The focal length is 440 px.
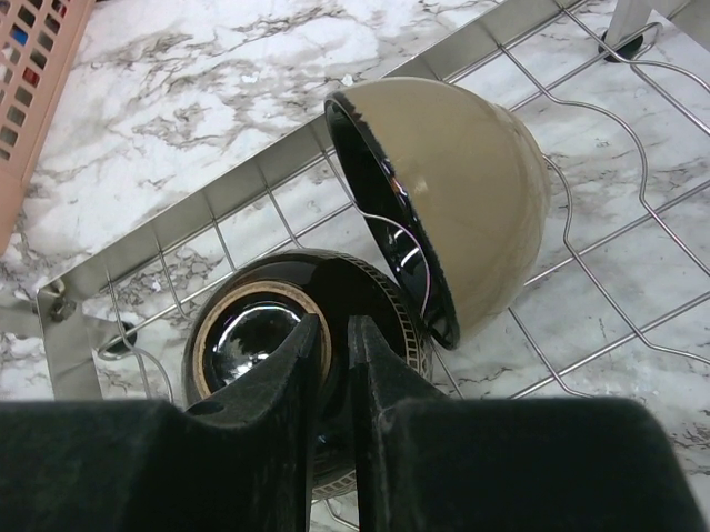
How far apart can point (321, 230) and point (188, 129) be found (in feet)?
0.52

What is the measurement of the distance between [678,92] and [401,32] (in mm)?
186

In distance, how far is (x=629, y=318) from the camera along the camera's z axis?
8.81 inches

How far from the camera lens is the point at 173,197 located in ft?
1.10

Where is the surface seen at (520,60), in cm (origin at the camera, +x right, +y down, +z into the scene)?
(11.1, -13.7, 29.0)

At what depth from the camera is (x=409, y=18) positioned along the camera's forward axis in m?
0.33

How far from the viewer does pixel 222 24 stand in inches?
15.16

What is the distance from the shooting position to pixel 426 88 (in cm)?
14.7

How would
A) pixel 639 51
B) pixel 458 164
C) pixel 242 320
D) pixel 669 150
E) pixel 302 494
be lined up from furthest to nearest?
pixel 639 51 → pixel 669 150 → pixel 242 320 → pixel 458 164 → pixel 302 494

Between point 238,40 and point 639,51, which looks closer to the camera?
point 639,51

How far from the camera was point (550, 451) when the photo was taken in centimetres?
3.2

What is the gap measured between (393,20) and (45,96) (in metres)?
0.33

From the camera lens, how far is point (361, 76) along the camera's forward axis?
323 mm

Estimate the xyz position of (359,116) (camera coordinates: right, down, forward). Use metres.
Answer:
(0.001, -0.047, 0.136)

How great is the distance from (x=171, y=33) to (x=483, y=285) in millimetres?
401

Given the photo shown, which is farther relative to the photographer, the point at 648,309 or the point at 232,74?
the point at 232,74

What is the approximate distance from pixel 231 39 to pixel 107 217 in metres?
0.18

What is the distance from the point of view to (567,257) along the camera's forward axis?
0.793 feet

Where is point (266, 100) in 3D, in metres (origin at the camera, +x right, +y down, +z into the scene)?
(-0.069, -0.129, 0.341)

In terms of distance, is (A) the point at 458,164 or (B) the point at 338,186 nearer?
(A) the point at 458,164

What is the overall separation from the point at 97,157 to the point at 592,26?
39.4 cm

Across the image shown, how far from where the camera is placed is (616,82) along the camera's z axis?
266 mm

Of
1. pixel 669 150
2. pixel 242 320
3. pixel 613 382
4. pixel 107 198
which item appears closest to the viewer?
pixel 242 320
